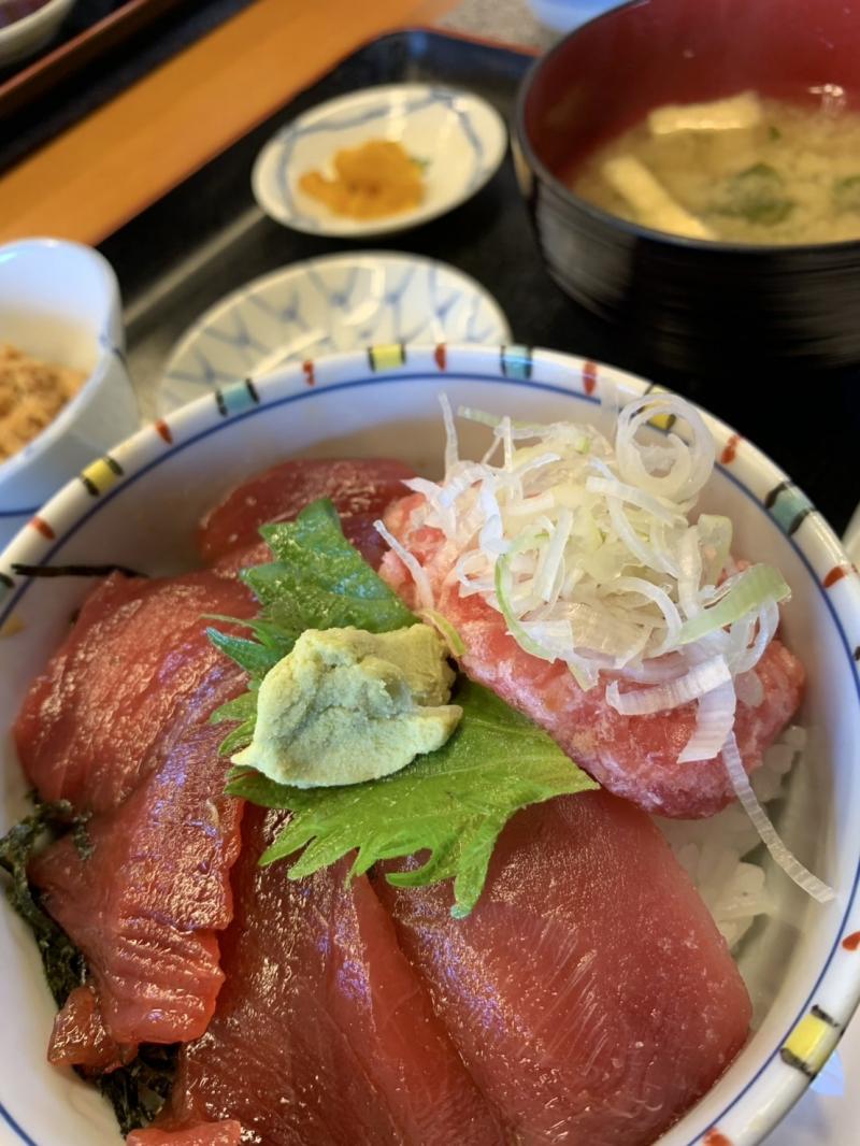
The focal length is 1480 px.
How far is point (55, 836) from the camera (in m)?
0.241
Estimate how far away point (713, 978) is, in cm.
21.5
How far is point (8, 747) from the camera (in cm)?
24.6
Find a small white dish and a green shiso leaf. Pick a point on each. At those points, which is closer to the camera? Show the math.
Small white dish: at (328, 317), depth ~ 38.8 cm
Green shiso leaf: at (417, 793), depth ~ 21.9 cm
Comparison: 21.9 < 38.8
Answer: green shiso leaf
